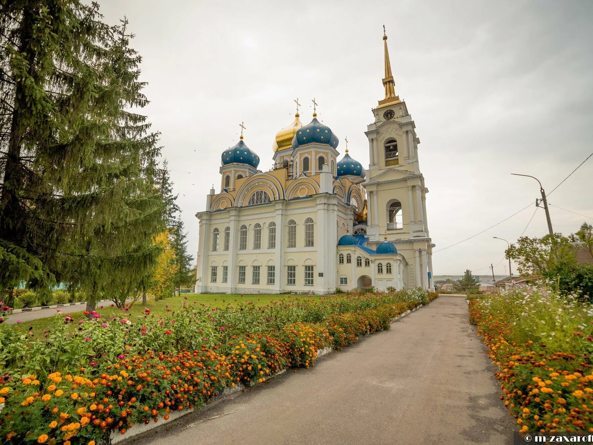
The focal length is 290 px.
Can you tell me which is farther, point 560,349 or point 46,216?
point 46,216

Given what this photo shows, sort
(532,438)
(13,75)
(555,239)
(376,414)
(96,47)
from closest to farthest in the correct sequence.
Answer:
1. (532,438)
2. (376,414)
3. (13,75)
4. (96,47)
5. (555,239)

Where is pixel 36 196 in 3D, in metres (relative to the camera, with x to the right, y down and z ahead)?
(-5.50, -0.54, 6.27)

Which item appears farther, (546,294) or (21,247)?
(546,294)

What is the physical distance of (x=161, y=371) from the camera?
4.09 metres

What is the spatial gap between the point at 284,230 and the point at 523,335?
2346 centimetres

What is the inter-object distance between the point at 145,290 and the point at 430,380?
11576mm

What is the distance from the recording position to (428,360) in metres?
7.25

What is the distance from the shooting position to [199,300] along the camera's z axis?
23.0 meters

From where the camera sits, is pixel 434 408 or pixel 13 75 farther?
pixel 13 75

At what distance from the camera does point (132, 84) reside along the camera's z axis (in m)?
11.4

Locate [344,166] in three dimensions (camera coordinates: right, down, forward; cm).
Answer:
(617, -718, 3715)

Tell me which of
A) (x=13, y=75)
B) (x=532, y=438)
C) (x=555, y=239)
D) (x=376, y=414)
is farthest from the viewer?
(x=555, y=239)

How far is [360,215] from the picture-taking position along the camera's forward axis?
3323 cm

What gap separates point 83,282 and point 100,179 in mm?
2500

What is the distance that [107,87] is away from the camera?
6580mm

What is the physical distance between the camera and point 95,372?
4.24 m

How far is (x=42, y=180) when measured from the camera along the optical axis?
646 centimetres

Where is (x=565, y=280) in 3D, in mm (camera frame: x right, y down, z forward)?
(10642, 2276, 11369)

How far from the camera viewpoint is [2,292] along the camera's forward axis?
18.7 ft

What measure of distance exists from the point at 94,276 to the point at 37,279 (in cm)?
116

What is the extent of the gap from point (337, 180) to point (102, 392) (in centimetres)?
2864

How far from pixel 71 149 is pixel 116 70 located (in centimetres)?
298
